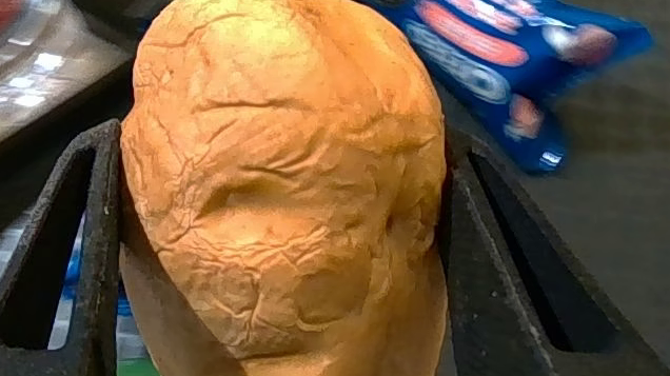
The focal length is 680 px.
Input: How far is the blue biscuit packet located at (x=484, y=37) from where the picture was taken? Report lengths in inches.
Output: 10.1 inches
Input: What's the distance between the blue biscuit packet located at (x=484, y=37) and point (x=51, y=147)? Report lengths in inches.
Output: 7.2 inches
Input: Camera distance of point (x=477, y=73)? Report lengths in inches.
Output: 10.3 inches
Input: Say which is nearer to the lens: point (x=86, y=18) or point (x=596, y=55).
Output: point (x=596, y=55)
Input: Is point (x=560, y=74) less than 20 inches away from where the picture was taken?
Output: yes
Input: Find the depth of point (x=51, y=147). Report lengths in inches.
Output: 11.1 inches
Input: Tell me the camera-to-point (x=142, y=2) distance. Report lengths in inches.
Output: 11.9 inches
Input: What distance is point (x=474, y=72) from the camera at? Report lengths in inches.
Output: 10.4 inches
